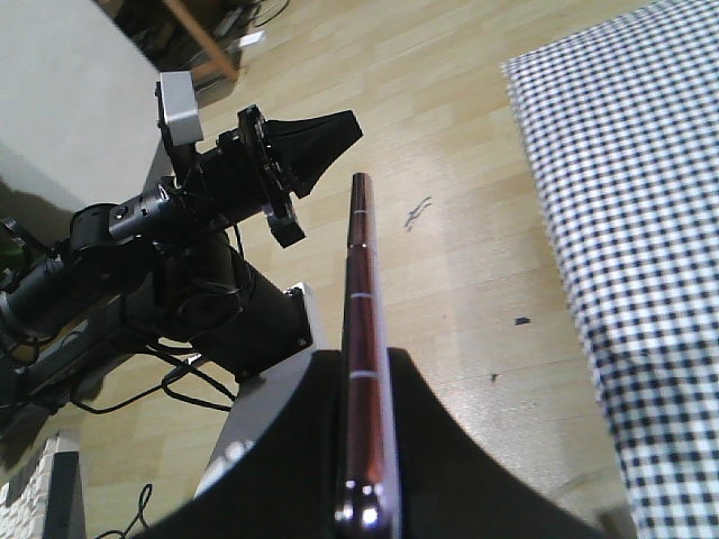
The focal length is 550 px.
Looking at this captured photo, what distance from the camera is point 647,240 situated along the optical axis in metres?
0.762

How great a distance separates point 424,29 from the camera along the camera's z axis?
2.237 m

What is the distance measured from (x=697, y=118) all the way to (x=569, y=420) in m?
0.657

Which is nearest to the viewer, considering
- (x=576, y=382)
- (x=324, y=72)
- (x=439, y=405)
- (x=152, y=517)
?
(x=439, y=405)

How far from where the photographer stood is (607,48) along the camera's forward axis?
3.325ft

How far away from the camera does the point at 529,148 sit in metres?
0.954

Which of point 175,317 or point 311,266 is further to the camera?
point 311,266

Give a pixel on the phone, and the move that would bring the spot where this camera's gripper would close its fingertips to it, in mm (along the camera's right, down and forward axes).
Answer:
(362, 271), offset (0, -25, 12)

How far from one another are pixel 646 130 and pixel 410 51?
58.18 inches

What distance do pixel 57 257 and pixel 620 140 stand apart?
0.796 meters

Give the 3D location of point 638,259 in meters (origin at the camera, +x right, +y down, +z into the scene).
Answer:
(0.369, 0.011, 0.753)

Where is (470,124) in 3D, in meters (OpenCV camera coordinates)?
(0.347, -0.414, 1.806)

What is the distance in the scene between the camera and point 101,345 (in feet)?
1.581

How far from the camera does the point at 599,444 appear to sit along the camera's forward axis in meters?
1.132

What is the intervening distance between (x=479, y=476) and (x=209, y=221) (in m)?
0.394

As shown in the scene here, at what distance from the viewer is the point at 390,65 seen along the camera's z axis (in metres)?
2.194

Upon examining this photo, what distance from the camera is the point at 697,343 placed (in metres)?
0.669

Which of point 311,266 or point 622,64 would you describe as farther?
point 311,266
